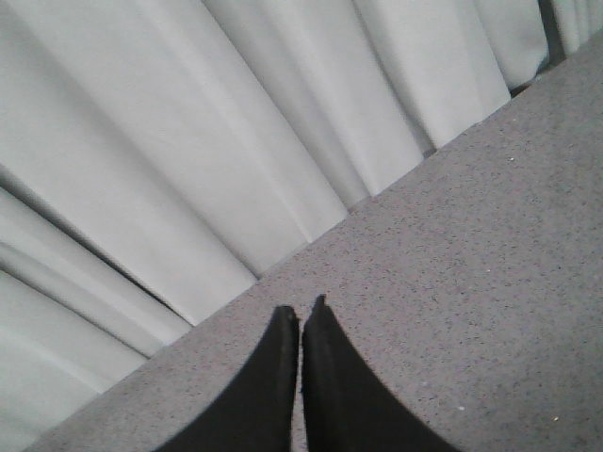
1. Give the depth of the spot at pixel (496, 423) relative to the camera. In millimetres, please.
405 millimetres
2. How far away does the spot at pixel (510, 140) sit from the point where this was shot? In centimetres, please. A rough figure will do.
62 centimetres
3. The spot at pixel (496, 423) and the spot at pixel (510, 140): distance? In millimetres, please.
366 millimetres
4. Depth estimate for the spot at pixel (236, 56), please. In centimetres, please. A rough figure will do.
48 centimetres
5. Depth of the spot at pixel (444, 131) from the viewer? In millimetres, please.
653 millimetres
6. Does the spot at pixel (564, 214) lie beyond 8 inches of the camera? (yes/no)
Yes
